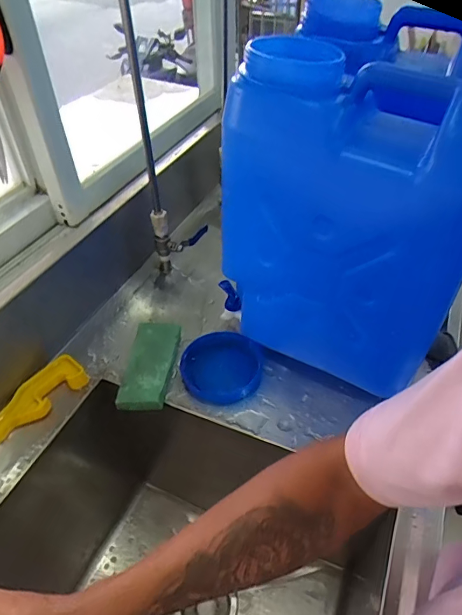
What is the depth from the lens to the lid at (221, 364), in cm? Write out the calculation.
Edge pixels: (179, 367), (262, 367)
True span across the line of sight: about 13.0 cm
Apparent span = 262 - 179 = 83 px
Focal length: about 430 px
Distance from the camera = focal length * true span / apparent span = 430 * 13.0 / 83 = 67.3 cm
